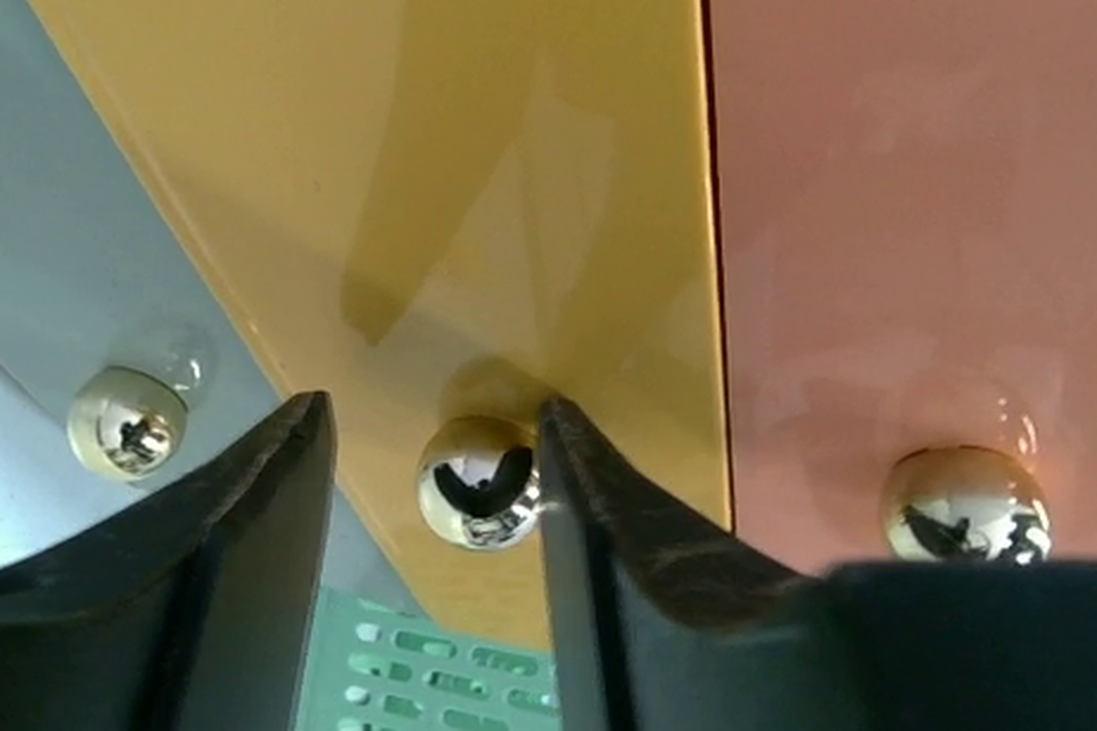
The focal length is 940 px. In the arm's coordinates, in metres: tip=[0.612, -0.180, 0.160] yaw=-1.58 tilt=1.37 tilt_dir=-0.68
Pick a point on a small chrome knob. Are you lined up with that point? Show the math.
Small chrome knob: at (127, 426)
Going straight down, the gripper lands at: (430, 415)
Offset right in the image ≈ 0.011 m (measured parallel to the ground, though from here the point appears left of the landing spot)
Offset up in the image ≈ -0.006 m
Image right, in the arm's axes = (cos(yaw), sin(yaw)) = (cos(-1.58), sin(-1.58)) = (-0.009, -1.000)
Image up, in the arm's axes = (-sin(yaw), cos(yaw)) = (1.000, -0.009)
Move = offset right × image right + offset up × image up = 0.011 × (-0.009, -1.000) + (-0.006) × (1.000, -0.009) = (-0.006, -0.011) m
Target = tip + move = (0.612, -0.180) + (-0.006, -0.011) = (0.606, -0.191) m
Distance to move = √((-0.006)² + (-0.011)²) = 0.013 m
Lined up (within 0.02 m)? 0.013 < 0.02, so yes
